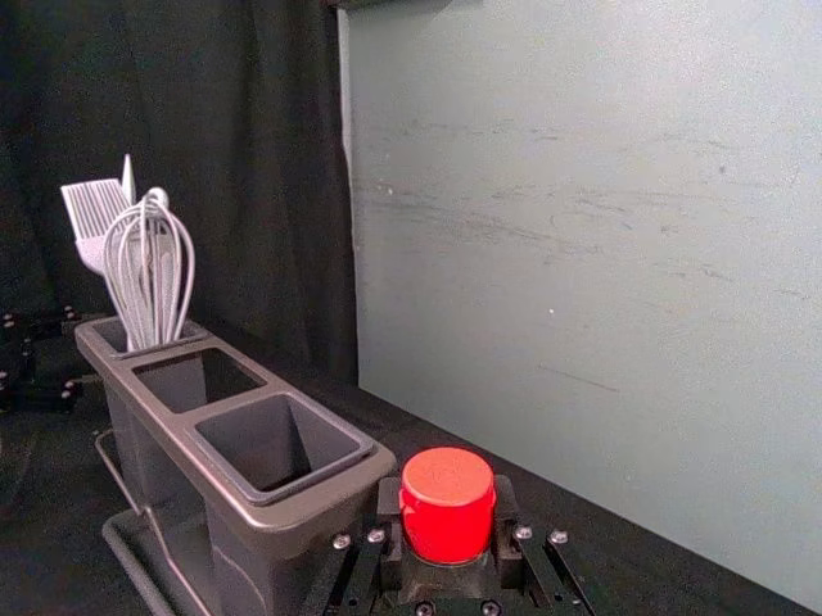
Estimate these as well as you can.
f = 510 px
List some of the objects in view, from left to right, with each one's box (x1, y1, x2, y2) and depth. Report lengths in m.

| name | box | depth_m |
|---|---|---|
| gray utensil holder | [76, 318, 396, 616] | 0.206 |
| white whisk | [103, 187, 195, 350] | 0.267 |

